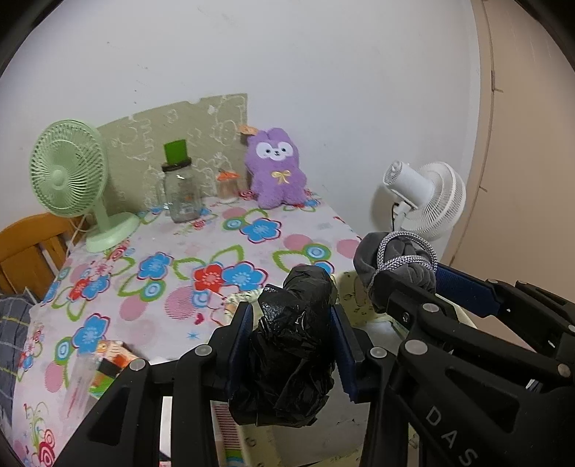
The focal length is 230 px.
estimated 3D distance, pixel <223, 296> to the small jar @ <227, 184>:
318 mm.
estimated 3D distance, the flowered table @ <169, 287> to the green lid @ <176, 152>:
282 mm.
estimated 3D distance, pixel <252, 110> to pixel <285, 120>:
95 mm.
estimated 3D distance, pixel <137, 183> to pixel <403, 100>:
897 mm.
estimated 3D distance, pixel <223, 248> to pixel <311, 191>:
316 mm.
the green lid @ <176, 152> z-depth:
419 mm.
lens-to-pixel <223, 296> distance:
300 mm.
